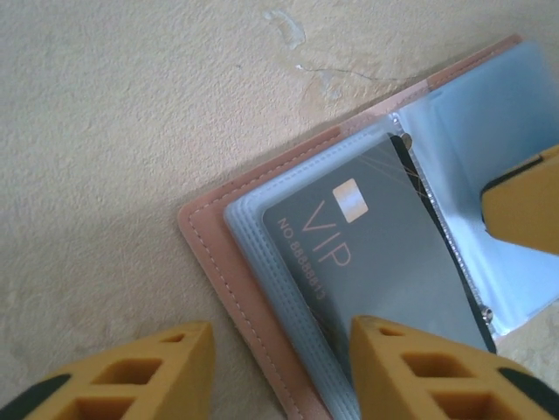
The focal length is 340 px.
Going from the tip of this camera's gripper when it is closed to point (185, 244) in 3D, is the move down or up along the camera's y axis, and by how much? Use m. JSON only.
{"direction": "up", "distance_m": 0.024}

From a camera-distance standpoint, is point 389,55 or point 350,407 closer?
point 350,407

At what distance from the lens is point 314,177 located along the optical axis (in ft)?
0.317

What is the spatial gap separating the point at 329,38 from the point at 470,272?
0.097 meters

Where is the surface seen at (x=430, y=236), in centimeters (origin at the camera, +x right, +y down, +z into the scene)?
(4.9, 0.9, 10.7)

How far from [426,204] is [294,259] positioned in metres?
0.048

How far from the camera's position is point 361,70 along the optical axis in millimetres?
119

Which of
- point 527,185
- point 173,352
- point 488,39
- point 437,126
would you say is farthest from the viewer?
point 488,39

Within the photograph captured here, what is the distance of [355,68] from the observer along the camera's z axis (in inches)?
4.67

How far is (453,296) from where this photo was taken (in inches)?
4.26

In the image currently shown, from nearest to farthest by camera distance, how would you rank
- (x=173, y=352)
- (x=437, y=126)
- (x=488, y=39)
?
(x=173, y=352), (x=437, y=126), (x=488, y=39)

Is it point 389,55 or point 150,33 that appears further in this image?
point 389,55

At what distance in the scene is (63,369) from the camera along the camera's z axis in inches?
2.62

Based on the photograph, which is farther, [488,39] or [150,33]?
[488,39]

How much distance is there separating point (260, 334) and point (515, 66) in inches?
5.50

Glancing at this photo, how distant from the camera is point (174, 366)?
0.221 ft

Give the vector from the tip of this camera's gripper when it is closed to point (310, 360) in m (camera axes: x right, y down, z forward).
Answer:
(0.009, 0.009, 0.002)

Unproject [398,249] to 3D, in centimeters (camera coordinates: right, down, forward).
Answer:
(3.7, 1.3, 10.2)

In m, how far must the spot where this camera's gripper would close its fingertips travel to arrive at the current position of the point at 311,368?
0.015

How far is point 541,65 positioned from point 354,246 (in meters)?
0.123

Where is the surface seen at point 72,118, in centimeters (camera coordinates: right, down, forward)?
(-5.3, -2.3, 8.7)

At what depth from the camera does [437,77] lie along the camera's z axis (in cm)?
12.9

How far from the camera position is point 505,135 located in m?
0.135

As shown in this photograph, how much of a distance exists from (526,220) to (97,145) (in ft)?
0.394

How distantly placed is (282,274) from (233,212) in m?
0.021

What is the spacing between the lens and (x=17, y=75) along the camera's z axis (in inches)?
3.27

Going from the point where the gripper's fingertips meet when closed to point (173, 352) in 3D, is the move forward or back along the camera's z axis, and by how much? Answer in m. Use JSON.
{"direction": "back", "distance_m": 0.021}
